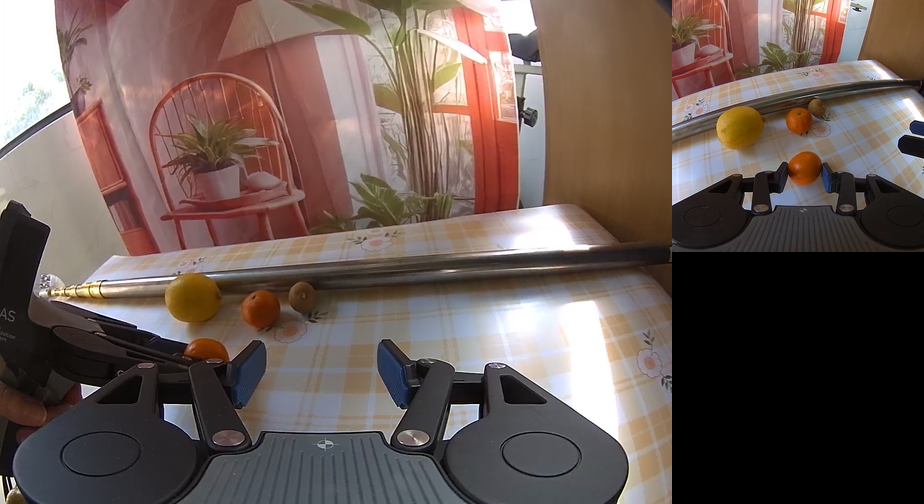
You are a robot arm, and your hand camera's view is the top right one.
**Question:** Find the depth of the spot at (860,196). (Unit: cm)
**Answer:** 15.0

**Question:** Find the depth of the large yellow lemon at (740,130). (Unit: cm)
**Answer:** 16.1

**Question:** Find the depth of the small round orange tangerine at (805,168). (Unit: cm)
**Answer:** 12.9

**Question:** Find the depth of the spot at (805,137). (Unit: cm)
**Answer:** 20.9

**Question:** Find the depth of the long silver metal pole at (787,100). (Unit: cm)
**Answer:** 22.4

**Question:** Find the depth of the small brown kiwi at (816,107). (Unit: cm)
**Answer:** 22.0

